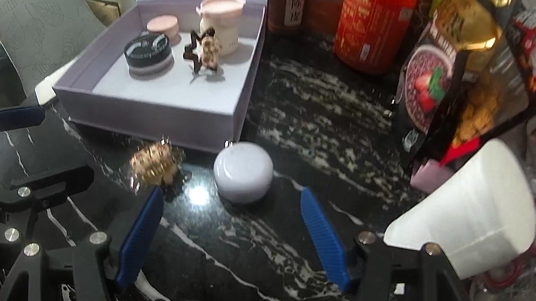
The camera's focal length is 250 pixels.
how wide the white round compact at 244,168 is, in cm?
About 4.8 cm across.
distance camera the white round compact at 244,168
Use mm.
Roughly 196 mm from the viewpoint.
